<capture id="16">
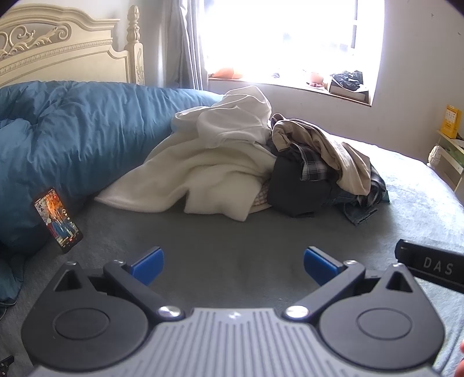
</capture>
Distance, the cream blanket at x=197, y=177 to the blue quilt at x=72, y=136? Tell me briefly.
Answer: It comes to 35.7 cm.
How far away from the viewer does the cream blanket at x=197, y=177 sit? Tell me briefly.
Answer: Looks like 50.8 cm.
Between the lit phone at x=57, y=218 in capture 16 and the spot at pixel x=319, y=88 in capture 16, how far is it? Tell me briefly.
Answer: Approximately 190.1 cm.
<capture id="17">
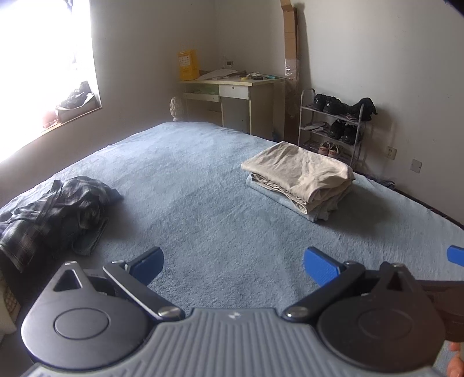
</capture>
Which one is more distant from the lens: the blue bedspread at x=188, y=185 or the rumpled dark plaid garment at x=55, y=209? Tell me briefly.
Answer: The farther one is the blue bedspread.
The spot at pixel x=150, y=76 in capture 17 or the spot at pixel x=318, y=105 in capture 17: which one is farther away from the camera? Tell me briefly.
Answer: The spot at pixel x=150, y=76 in capture 17 is deeper.
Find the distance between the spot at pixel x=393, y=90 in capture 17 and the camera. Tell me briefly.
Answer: 95.1 cm, roughly.
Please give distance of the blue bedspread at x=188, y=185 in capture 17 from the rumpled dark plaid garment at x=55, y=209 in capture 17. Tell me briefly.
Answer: That's roughly 38.0 cm.
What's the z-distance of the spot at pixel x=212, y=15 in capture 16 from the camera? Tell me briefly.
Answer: Looks like 165.4 cm.
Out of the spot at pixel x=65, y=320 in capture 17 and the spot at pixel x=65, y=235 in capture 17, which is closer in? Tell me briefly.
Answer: The spot at pixel x=65, y=320 in capture 17 is in front.
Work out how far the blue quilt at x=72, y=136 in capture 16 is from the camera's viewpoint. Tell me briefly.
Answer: Roughly 43.6 cm from the viewpoint.
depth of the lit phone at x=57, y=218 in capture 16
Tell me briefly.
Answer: Roughly 38.6 cm from the viewpoint.
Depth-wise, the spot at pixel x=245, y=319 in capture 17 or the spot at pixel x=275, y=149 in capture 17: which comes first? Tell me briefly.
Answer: the spot at pixel x=245, y=319 in capture 17
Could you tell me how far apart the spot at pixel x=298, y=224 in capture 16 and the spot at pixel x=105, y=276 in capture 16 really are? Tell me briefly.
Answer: They're about 47.3 cm apart.
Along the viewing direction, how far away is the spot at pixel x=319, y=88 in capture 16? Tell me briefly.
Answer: Roughly 155.7 cm.
